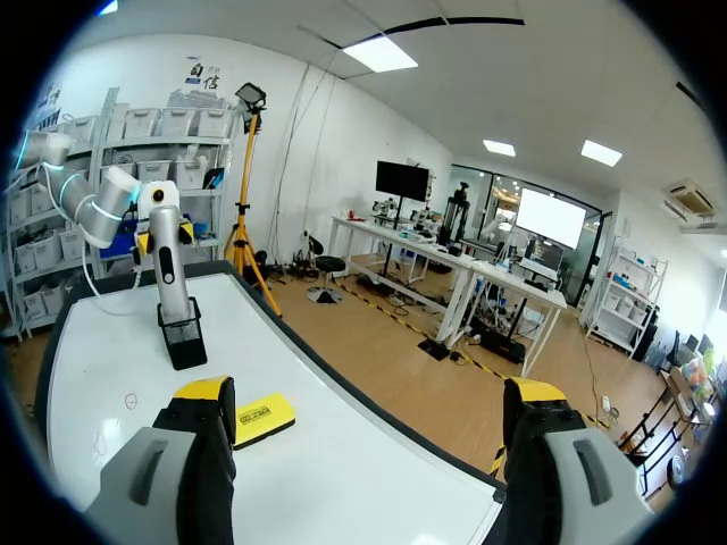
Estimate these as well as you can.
Q: Depth of the probe at x=168, y=267 from the viewer, in cm?
A: 25
Q: Depth of the holder at x=184, y=334 from the viewer, in cm?
A: 29
Q: Depth of the eraser at x=258, y=419 from the viewer, in cm?
A: 25
Q: Depth of the spot at pixel x=382, y=267 from the viewer, in cm?
A: 349
